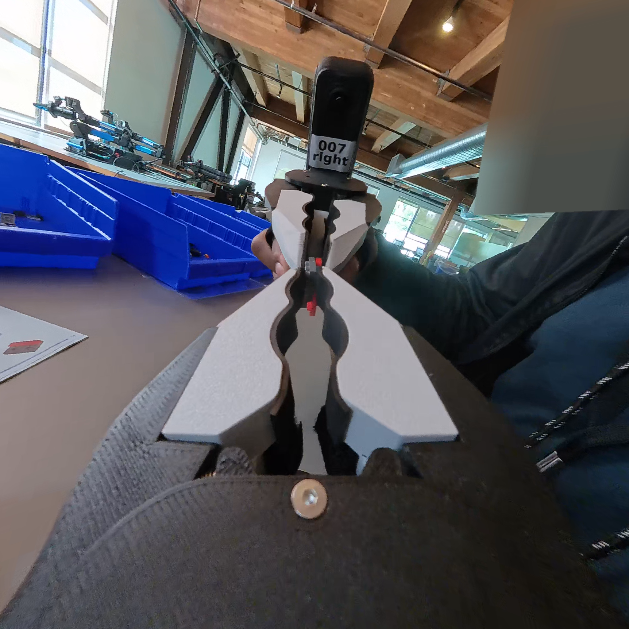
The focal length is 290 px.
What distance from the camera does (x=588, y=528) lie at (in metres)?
0.172

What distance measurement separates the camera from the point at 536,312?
0.284 meters

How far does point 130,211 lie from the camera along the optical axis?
434 millimetres

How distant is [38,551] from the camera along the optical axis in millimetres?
140

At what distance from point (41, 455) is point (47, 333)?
13.7 centimetres

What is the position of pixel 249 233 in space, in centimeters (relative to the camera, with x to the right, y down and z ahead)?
(-13.8, -17.3, 61.0)

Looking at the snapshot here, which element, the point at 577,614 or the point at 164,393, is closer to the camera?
the point at 577,614

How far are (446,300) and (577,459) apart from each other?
0.209 metres

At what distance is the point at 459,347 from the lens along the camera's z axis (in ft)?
1.207

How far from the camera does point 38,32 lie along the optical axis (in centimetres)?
249.5

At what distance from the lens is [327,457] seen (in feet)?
0.836

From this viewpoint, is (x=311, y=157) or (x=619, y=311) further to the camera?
(x=311, y=157)

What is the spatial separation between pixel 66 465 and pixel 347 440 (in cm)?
19.5

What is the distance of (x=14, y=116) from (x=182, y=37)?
10.454ft

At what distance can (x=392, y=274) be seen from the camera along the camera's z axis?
1.131 ft

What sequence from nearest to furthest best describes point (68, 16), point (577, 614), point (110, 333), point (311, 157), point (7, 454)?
point (577, 614)
point (7, 454)
point (311, 157)
point (110, 333)
point (68, 16)

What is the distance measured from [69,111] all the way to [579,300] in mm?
2714

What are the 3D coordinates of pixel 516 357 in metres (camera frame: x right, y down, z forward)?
(0.206, 0.043, 0.308)

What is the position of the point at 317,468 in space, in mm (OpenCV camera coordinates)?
(2, 124, 244)

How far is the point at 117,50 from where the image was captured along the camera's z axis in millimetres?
3328

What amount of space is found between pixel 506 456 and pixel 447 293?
0.337 metres

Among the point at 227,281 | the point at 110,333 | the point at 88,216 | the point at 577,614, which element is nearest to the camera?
the point at 577,614

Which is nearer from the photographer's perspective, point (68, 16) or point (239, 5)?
point (68, 16)
